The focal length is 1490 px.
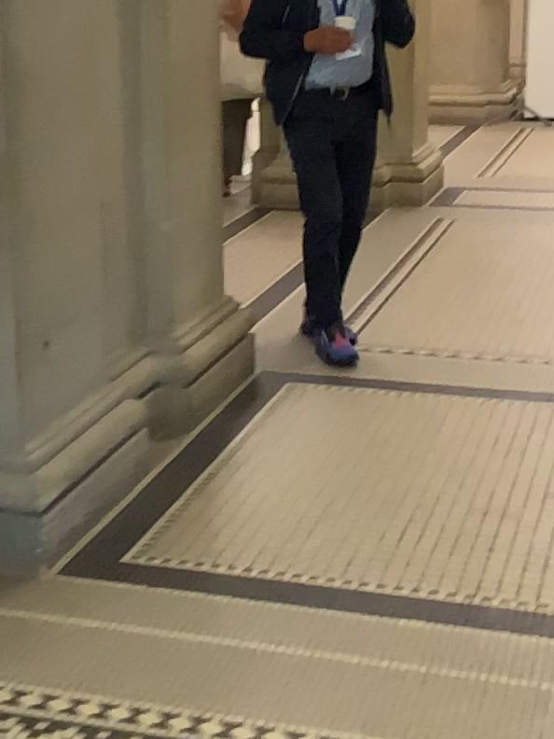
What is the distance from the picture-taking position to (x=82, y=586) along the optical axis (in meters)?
3.45

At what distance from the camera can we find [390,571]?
11.7 ft

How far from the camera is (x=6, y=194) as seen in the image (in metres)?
3.40

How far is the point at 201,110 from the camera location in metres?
4.75

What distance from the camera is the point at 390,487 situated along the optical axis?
4.08m

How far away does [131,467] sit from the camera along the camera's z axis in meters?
4.09
